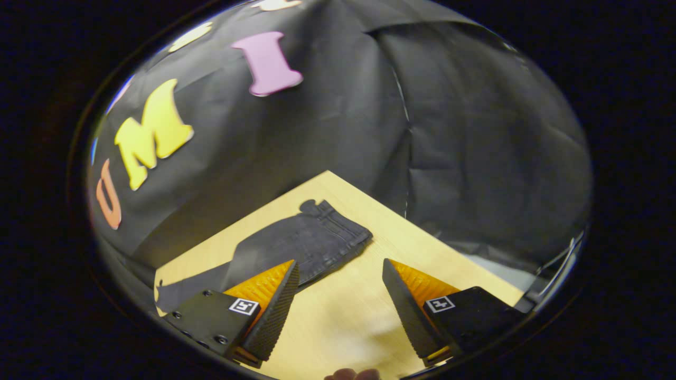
1. Camera-wise, the waist at x=327, y=231 or point x=410, y=298, which is closer? Tell me briefly.
That would be point x=410, y=298.
2. How much more distant than point x=238, y=215 is point x=459, y=234 in millimeters? Roughly is fine. Tell me briefly.
Something like 289mm.
3. What's the depth of point x=277, y=174 in this frame in millimeters? Roughly is fine. Tell me briefly.
Maybe 518mm.
4. Estimate depth: point x=222, y=153. (in millimeters) Roughly is fine. Tell me briefly.
Roughly 384mm from the viewpoint.
